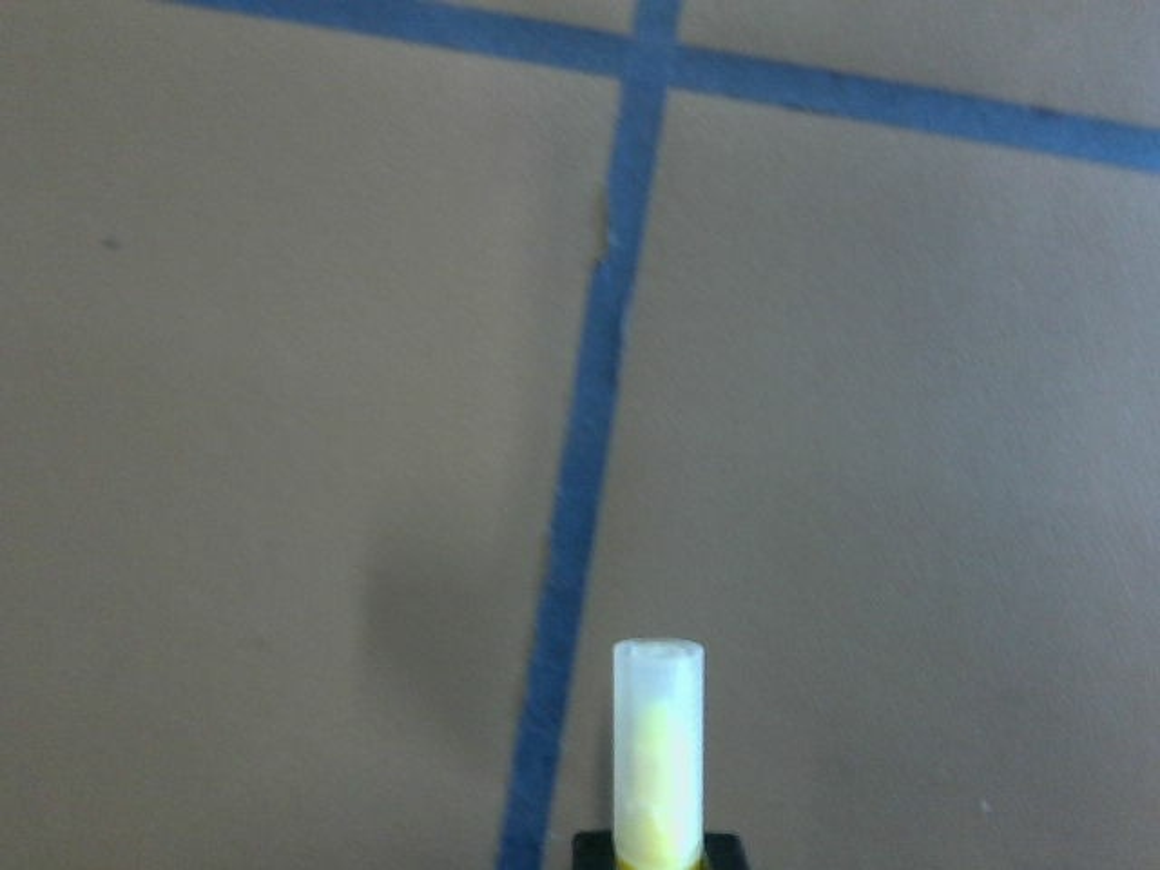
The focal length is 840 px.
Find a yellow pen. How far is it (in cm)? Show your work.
Location: (657, 753)
Opposite edges: (613, 754), (702, 754)
Apparent size = 702 − 613 = 89 px
Physical size ≈ 1.5 cm
Distance from the camera = focal length × physical size ÷ apparent size = 840 × 1.5 ÷ 89 = 14.2 cm
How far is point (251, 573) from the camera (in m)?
0.182
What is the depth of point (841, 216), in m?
0.186
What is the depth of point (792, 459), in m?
0.184
